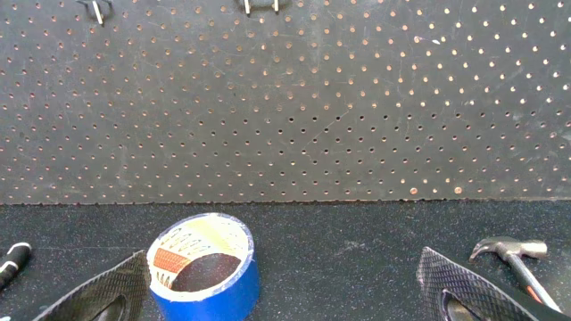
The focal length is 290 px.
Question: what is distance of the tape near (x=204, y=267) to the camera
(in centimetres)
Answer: 28.7 cm.

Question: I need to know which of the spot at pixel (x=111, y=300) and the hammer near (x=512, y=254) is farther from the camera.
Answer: The hammer near (x=512, y=254).

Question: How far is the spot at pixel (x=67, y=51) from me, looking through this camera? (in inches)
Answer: 12.3 in.

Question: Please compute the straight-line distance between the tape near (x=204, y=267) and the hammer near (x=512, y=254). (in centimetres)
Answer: 28.5 cm.

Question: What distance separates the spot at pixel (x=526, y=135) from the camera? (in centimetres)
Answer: 31.5 cm.

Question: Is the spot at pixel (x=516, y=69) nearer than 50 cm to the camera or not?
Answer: Yes.

